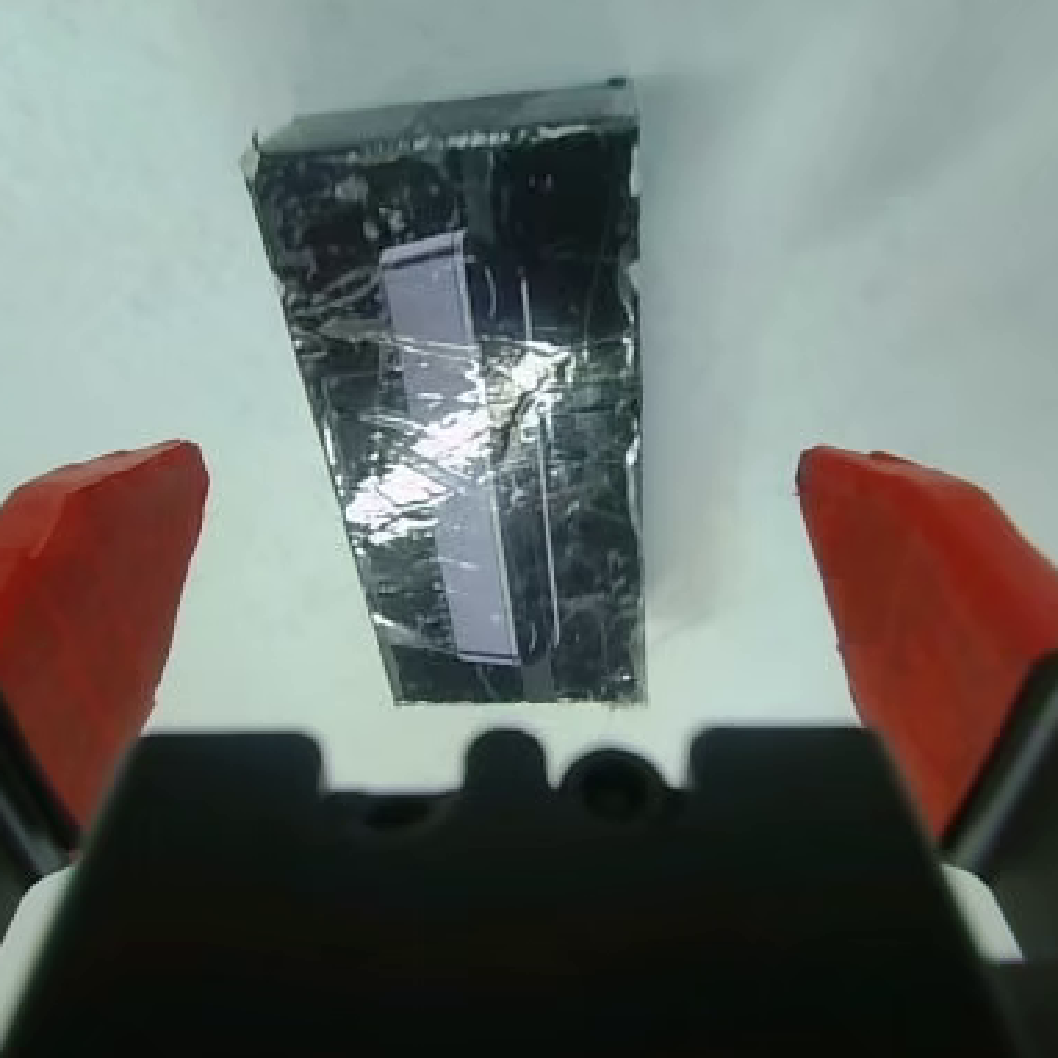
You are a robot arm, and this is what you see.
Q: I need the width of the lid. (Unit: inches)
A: 2.3
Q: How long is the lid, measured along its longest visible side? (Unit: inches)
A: 4.8
